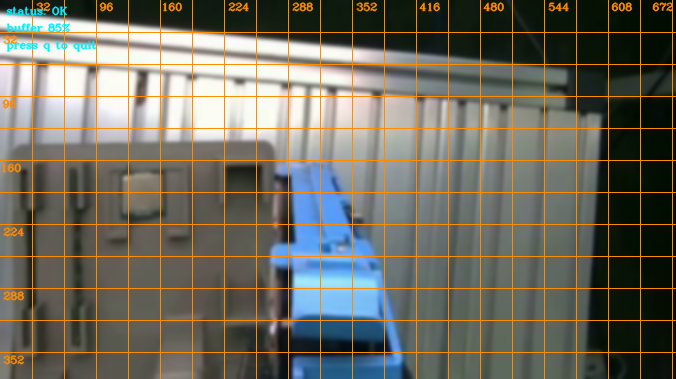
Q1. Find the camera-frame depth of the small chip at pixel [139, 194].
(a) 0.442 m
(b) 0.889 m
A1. (a)

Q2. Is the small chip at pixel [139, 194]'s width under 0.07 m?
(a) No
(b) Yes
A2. (b)

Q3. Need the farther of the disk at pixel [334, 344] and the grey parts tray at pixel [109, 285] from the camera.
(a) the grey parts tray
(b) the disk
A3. (a)

